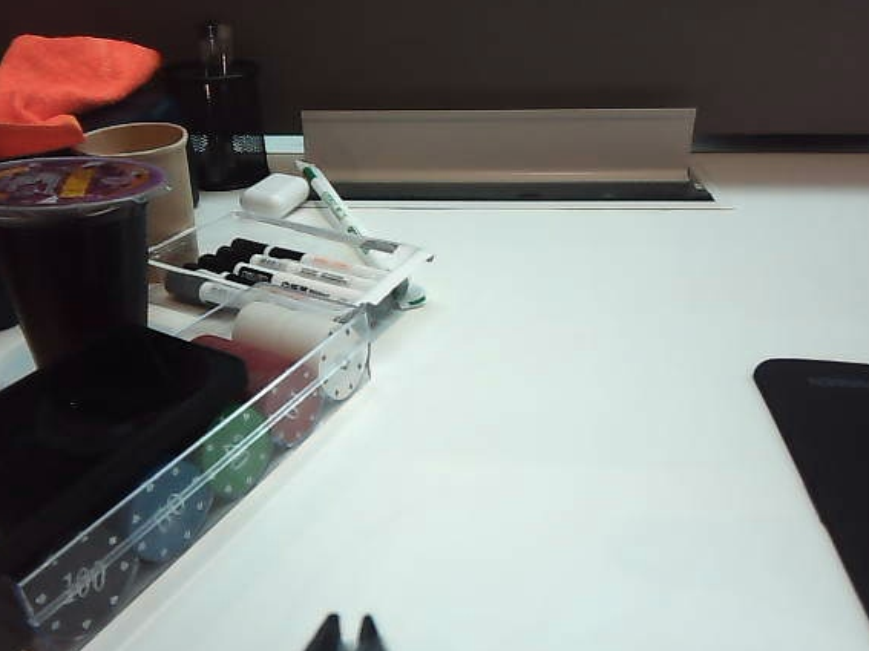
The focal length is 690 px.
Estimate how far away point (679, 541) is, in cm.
28.1
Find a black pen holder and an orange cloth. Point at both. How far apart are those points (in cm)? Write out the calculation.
Black pen holder: pixel (219, 103), depth ≈ 61.6 cm
Orange cloth: pixel (5, 111), depth ≈ 49.4 cm
Gap in the image plane ≈ 12.8 cm
Depth gap = 61.6 − 49.4 = 12.2 cm
Distance = √(gap in the image plane² + depth gap²) = √(12.8² + 12.2²) = 17.7 cm
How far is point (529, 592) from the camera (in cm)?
26.2
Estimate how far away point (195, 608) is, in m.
0.26
